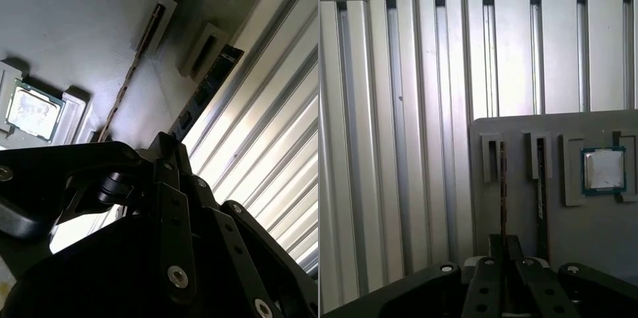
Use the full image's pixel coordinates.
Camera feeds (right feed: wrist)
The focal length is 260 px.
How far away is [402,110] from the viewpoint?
216 millimetres

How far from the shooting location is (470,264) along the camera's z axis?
12.0 centimetres

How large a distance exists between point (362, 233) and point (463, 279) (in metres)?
0.147

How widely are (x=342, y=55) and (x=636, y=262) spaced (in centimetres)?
29.8

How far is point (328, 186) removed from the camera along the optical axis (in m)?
0.218

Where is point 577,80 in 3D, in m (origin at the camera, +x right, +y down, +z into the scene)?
(0.081, -0.065, 0.215)

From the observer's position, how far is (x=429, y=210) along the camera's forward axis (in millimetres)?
221

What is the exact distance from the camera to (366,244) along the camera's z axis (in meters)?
0.221

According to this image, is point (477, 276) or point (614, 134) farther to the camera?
point (614, 134)

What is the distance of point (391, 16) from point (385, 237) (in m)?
0.182

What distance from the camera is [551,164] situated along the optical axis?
18.9 centimetres

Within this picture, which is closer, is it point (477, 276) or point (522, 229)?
point (477, 276)

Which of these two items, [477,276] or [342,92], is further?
[342,92]

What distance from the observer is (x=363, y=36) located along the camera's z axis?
21.1 cm

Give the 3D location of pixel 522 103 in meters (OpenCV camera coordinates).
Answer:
(0.036, -0.046, 0.215)

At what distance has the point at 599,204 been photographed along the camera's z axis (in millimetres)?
212

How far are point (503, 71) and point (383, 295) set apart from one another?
18.1 centimetres
